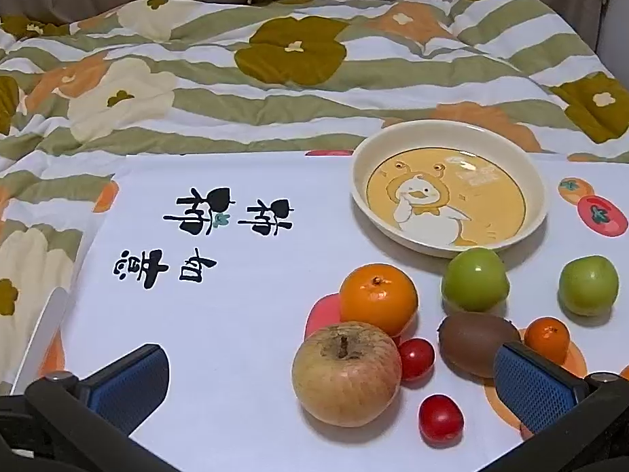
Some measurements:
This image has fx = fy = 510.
Prompt: To bring the white printed cloth at pixel 230,292 to the kiwi, should the robot move it toward the left or the right side of the image?
Response: Right

Prompt: Would you say the yellow-red apple is narrower than 0.04 meters? (Y/N)
Response: N

Prompt: Toward which side of the frame must the yellow-red apple be moved to get to the kiwi? Say left or right.
Response: Right

Prompt: In the image, to move the white printed cloth at pixel 230,292 to the yellow-red apple, is the direction down or up?
Response: Down

